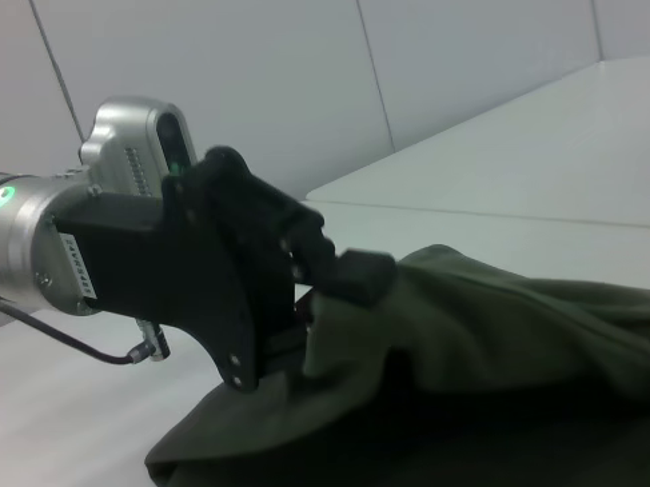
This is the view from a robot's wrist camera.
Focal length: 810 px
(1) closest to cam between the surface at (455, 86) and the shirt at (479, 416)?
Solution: The shirt at (479, 416)
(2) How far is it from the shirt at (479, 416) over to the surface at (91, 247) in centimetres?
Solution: 20.6 cm
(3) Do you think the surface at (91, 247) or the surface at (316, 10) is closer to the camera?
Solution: The surface at (91, 247)
